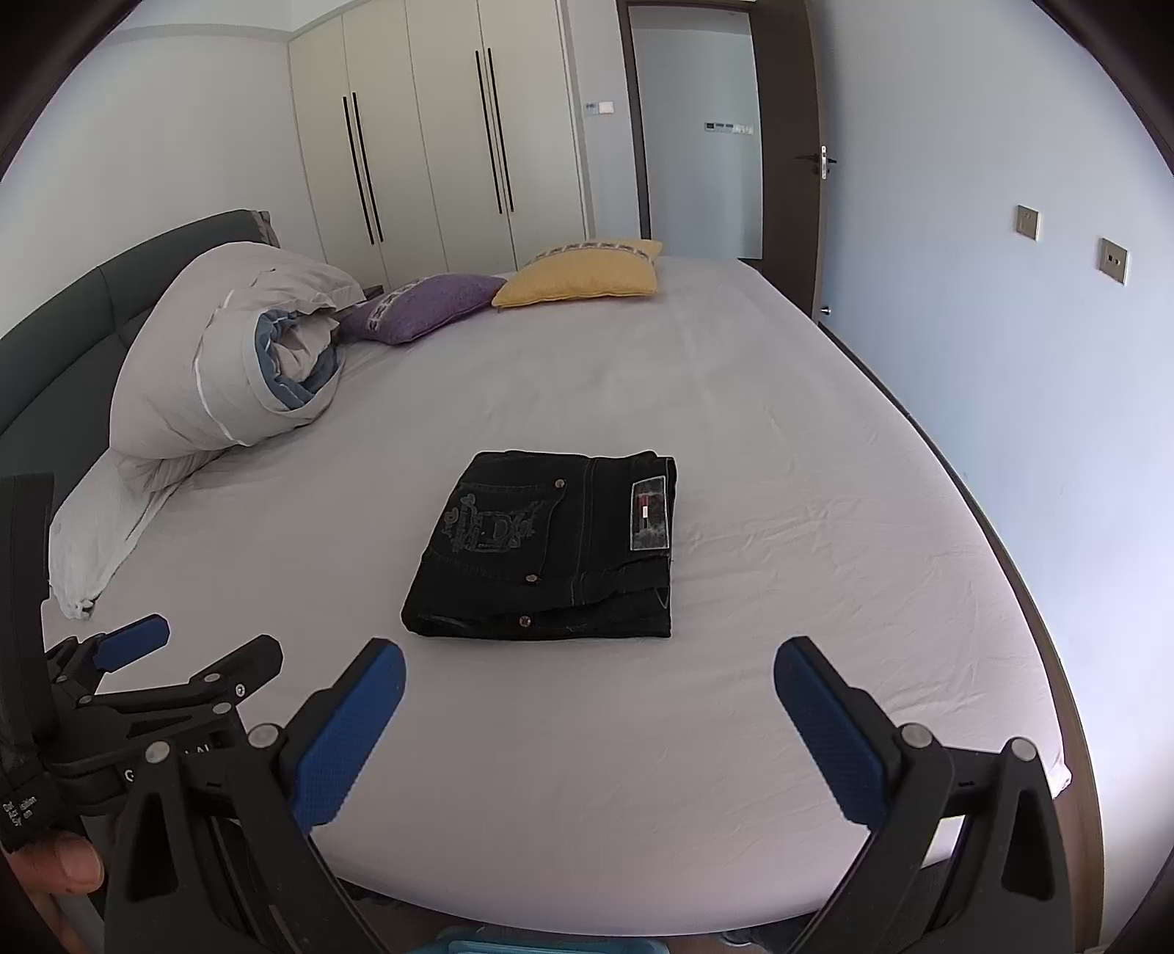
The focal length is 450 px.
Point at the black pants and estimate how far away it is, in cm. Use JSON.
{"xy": [547, 550], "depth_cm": 44.5}
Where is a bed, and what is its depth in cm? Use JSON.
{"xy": [770, 453], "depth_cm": 53.5}
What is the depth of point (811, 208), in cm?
179.9
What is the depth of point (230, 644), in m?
0.403
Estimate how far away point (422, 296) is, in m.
1.047
